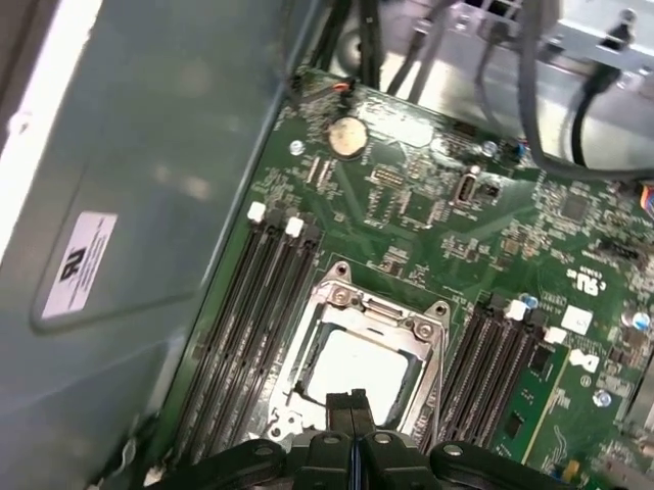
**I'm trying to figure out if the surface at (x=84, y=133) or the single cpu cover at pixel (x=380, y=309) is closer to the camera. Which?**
the surface at (x=84, y=133)

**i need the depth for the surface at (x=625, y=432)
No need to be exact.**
20 cm

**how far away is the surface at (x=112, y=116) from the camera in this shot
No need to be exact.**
10 cm

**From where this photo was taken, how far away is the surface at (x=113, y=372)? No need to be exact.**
16 cm

